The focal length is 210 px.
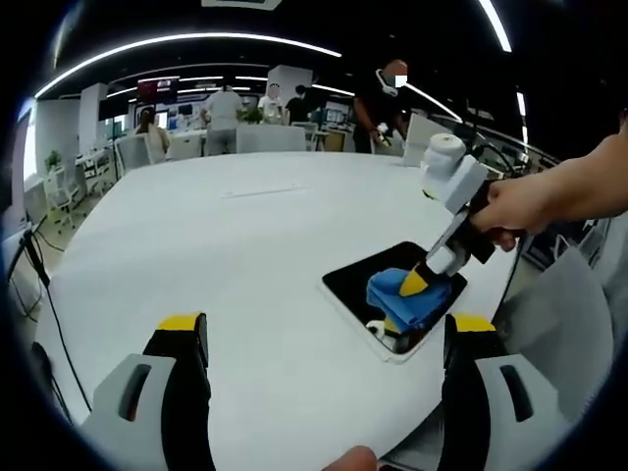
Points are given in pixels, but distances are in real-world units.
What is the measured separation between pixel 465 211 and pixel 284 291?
9.62 inches

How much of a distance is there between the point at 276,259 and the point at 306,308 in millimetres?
111

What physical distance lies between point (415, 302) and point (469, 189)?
0.487ft

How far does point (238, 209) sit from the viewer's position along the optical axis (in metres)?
0.482

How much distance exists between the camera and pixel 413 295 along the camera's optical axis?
0.774 feet

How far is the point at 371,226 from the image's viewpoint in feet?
1.581

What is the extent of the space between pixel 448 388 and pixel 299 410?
0.152m

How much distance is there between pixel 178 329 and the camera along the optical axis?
0.245 ft

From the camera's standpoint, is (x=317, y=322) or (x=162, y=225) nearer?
(x=317, y=322)

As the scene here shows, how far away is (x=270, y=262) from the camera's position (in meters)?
0.327

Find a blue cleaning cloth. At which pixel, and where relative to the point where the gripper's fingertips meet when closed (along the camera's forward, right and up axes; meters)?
(407, 299), offset (0.115, 0.112, -0.034)

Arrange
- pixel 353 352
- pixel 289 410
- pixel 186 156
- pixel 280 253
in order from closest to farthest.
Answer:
pixel 289 410, pixel 353 352, pixel 280 253, pixel 186 156

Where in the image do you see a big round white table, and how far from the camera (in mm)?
[216, 255], 321 mm

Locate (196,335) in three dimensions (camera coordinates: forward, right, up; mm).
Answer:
(75, -58, -47)

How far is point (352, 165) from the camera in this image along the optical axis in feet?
3.586

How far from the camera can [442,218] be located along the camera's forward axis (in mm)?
596

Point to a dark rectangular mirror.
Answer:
[348,282]

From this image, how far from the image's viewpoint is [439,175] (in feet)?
0.587

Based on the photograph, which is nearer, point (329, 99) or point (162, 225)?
point (162, 225)

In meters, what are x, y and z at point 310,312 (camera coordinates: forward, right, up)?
(0.250, -0.014, -0.100)
